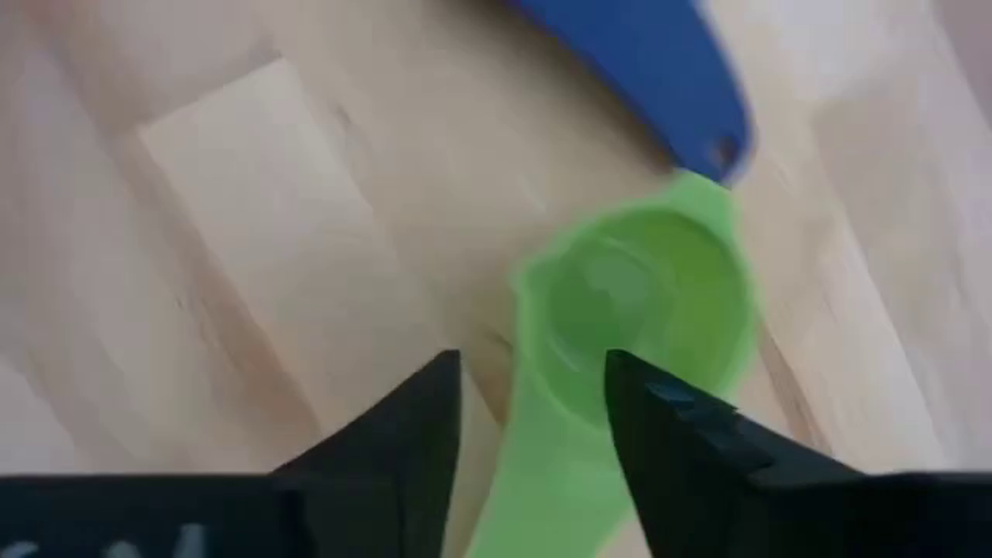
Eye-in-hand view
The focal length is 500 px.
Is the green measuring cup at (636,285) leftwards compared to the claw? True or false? False
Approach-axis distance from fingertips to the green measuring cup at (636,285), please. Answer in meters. 0.038m
